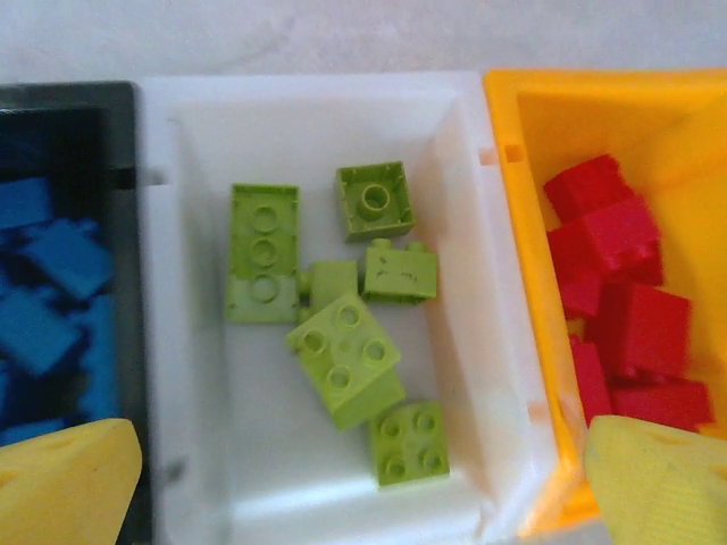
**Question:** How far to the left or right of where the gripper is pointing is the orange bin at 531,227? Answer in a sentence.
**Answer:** Relative to the jaws, the side-to-side position of the orange bin at 531,227 is 2.3 in right.

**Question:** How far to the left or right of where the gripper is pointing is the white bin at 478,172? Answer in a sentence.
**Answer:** Relative to the jaws, the side-to-side position of the white bin at 478,172 is 1.7 in right.

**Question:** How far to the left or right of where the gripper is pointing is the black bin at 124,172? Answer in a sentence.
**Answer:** Relative to the jaws, the side-to-side position of the black bin at 124,172 is 2.9 in left.

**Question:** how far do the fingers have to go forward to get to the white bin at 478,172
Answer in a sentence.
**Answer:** The fingertips would come level with the white bin at 478,172 after a forward move of 3.5 in.

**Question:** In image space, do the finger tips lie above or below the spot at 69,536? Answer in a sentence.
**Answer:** The finger tips appear above the spot at 69,536 in the photo.

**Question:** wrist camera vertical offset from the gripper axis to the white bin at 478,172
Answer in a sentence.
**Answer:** Looking through the wrist camera, the vertical separation between the gripper's forward line and the white bin at 478,172 is 1.4 in up.

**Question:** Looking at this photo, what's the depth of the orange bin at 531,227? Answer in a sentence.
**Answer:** The orange bin at 531,227 is at a depth of 6.0 in.

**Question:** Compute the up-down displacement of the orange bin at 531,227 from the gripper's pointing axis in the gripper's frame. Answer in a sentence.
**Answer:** The up/down offset of the orange bin at 531,227 from the tool axis, in the gripper's own frame, is 0.8 in up.

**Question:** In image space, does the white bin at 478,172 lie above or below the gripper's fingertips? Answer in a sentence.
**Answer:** The white bin at 478,172 appears above the gripper's fingertips in the camera image.

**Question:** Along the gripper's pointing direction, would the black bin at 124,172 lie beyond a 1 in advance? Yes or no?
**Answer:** yes

